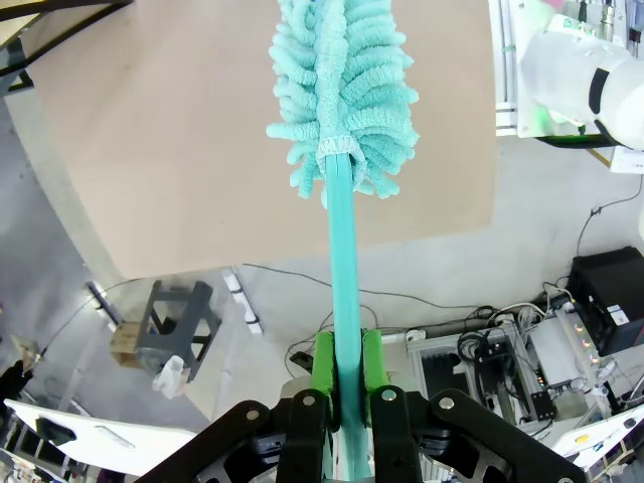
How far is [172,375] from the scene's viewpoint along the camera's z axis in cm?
143.5

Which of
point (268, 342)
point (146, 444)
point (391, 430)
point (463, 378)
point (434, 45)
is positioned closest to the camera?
point (391, 430)

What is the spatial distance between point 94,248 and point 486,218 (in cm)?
192.0

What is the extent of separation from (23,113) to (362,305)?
1.965 metres

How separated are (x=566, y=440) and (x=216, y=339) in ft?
6.289

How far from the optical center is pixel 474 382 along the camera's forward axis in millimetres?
1633

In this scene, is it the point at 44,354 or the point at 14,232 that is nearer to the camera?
the point at 14,232

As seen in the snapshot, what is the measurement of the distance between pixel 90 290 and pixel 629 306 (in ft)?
9.637

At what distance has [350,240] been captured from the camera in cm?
13.1

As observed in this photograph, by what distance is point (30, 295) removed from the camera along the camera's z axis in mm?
1999

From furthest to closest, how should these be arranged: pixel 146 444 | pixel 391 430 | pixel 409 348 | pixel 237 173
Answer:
pixel 409 348
pixel 146 444
pixel 237 173
pixel 391 430

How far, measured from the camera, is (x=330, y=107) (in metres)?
0.123

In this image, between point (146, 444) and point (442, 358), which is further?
point (442, 358)

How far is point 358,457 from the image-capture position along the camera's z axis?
0.120 metres

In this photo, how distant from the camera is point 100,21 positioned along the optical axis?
321 mm

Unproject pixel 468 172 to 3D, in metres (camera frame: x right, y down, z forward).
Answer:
(0.183, -0.098, 0.444)

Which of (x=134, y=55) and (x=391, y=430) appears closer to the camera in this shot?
(x=391, y=430)

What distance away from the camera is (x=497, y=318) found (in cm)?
181.6

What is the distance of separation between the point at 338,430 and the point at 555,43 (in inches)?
21.73

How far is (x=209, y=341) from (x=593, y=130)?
1.883 meters

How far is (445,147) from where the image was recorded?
42.5 cm

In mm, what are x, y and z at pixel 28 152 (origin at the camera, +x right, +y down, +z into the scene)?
(-1493, -477, 1344)

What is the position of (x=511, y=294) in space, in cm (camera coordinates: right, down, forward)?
(96.8, 24.4, 174.4)
